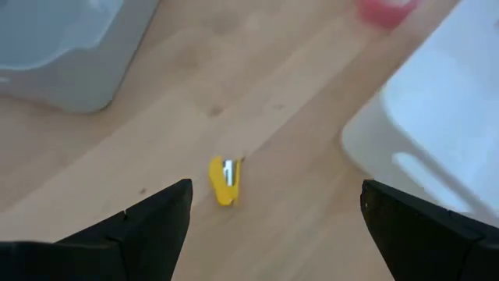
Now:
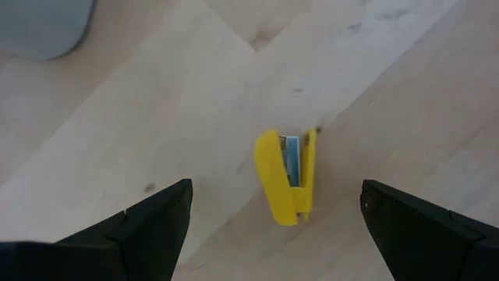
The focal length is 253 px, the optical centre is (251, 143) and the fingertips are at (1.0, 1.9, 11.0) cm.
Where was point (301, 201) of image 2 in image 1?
[233, 192]
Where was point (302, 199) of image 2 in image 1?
[234, 191]
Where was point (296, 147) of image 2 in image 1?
[231, 165]
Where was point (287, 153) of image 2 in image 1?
[225, 168]
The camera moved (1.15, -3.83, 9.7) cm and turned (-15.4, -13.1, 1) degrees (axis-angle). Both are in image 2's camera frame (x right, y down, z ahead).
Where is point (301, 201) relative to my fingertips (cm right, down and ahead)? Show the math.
Match in image 1: (233, 192)
Lens distortion: small
With the camera's turn undone = (233, 192) rotated by (15.4, 13.1, -1) degrees = (292, 123)
Disparity in y = 123 - 201 = -78 px
Pixels from centre = 123 - 143 = -20 px
Depth = (focal length * move down - pixels from centre * move ahead) / disparity = (253 * (-3.83) - (-20) * 9.7) / (-78) = (-968.99 - (-194)) / (-78) = -774.99 / (-78) = 9.9 cm
Right of the camera = (x - centre x) * depth / focal length = (301 - 251) * 9.9 / 253 = 2.0 cm
Down from the camera = (y - centre y) * depth / focal length = (201 - 143) * 9.9 / 253 = 2.3 cm
From the fingertips = (right, down, depth) - fingertips = (2.0, 2.3, 9.9) - (1.0, 1.9, 11.0) = (1.0, 0.4, -1.1) cm
If I closed now, would that point be between the fingertips? yes
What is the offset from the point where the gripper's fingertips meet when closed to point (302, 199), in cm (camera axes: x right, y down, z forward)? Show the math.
Match in image 1: (234, 191)
Lens distortion: small
With the camera's turn undone = (234, 191) rotated by (15.4, 13.1, -1) degrees = (293, 122)
Disparity in y = 122 - 199 = -77 px
Pixels from centre = 122 - 143 = -21 px
Depth = (focal length * move down - pixels from centre * move ahead) / disparity = (253 * (-3.83) - (-21) * 9.7) / (-77) = (-968.99 - (-203.7)) / (-77) = -765.29 / (-77) = 9.9 cm
Right of the camera = (x - centre x) * depth / focal length = (302 - 251) * 9.9 / 253 = 2.0 cm
Down from the camera = (y - centre y) * depth / focal length = (199 - 143) * 9.9 / 253 = 2.2 cm
From the fingertips = (right, down, depth) - fingertips = (2.0, 2.2, 9.9) - (1.0, 1.9, 11.0) = (1.0, 0.3, -1.1) cm
If I closed now, would that point be between the fingertips? yes
